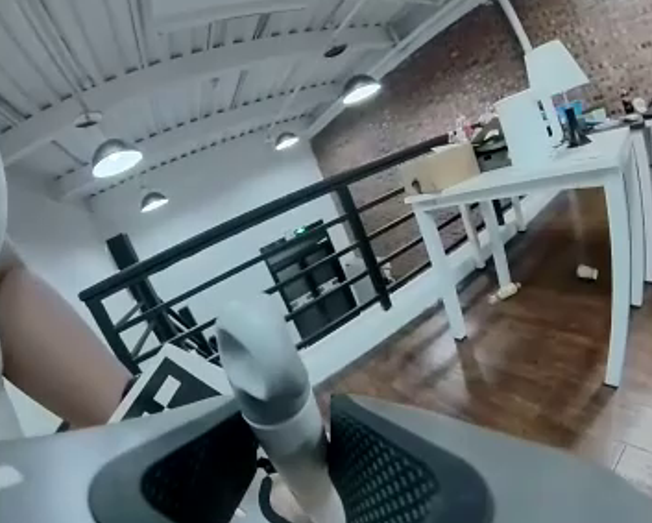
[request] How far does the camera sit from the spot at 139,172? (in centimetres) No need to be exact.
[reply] About 485cm
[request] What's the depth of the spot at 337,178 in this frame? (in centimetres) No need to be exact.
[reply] About 159cm
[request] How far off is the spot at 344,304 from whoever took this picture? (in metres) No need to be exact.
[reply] About 7.87m
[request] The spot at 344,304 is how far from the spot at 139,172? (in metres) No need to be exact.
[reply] About 6.05m
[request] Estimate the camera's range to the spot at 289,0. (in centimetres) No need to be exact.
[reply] About 202cm
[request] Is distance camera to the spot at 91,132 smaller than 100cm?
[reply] No
